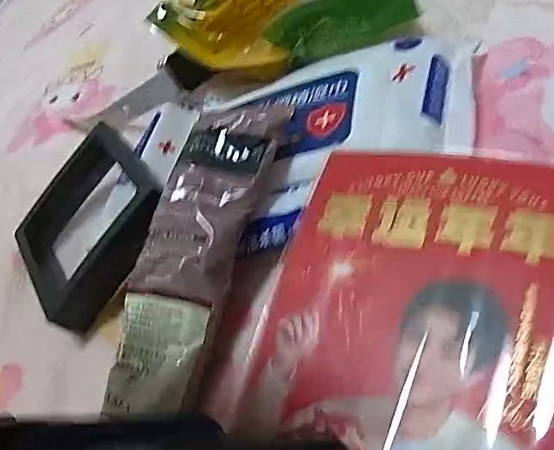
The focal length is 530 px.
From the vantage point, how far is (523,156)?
0.512 feet

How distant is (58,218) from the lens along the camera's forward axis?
9.19 inches

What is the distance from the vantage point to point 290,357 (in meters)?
0.144

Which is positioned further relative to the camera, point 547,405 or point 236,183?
point 236,183

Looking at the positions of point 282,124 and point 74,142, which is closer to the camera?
point 282,124

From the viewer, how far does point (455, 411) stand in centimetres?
11.8

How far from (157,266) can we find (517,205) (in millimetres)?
116

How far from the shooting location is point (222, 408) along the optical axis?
0.161 m

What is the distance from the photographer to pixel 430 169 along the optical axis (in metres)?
0.155

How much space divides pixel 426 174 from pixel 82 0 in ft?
1.526

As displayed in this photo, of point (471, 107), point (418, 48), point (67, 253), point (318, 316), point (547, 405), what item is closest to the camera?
point (547, 405)

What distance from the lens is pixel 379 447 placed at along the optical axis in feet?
0.399

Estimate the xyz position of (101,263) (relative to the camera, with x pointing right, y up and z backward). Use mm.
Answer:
(-67, -11, -192)

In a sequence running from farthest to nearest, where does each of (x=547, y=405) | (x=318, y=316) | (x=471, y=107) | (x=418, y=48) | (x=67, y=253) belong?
1. (x=67, y=253)
2. (x=418, y=48)
3. (x=471, y=107)
4. (x=318, y=316)
5. (x=547, y=405)

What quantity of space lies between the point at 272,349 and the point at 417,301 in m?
0.044

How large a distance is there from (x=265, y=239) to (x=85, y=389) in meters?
0.090

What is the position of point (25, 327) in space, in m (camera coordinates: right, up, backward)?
(-0.115, -0.037, -0.215)

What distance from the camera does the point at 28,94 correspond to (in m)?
0.369

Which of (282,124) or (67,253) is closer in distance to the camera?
(282,124)

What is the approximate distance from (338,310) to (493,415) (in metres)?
0.051

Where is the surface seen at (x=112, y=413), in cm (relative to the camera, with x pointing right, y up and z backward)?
(-5.6, -5.6, -15.8)

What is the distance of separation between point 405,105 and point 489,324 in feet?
0.291

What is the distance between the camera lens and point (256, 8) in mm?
231
